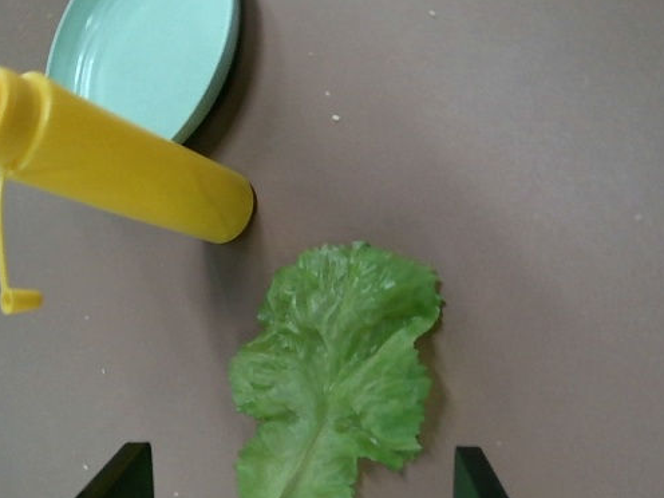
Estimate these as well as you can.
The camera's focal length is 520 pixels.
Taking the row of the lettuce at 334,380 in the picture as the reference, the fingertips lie below it.
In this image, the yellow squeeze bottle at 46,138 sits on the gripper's left.
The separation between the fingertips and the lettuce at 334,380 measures 3.9 inches.
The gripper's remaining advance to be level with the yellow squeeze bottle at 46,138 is 2.2 inches.
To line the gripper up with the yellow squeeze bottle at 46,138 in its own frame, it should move 4.2 inches left and 4.2 inches up.
